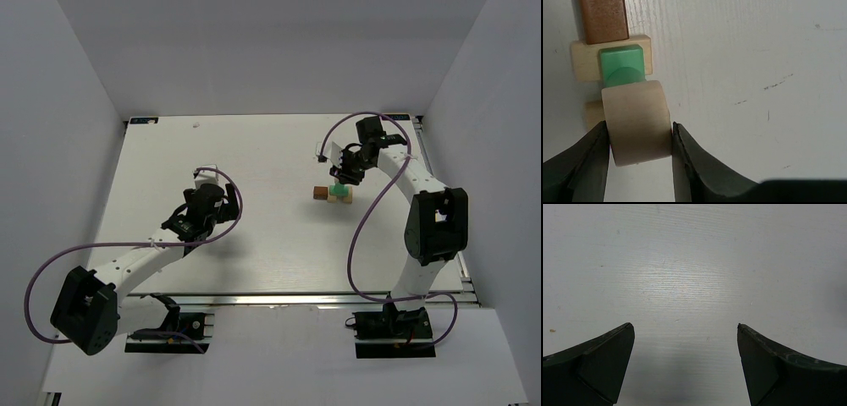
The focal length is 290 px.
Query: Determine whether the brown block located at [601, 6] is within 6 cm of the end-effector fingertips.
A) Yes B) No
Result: B
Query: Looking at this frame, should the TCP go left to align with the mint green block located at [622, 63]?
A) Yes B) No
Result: A
